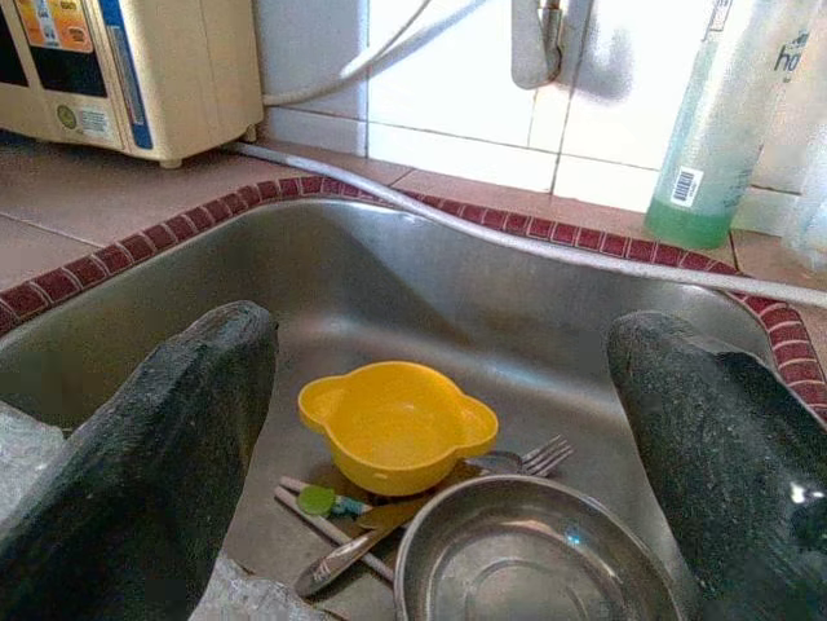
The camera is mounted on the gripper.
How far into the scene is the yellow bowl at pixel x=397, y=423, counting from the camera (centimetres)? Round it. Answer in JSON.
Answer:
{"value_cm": 40}
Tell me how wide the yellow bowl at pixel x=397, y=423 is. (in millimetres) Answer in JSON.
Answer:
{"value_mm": 108}
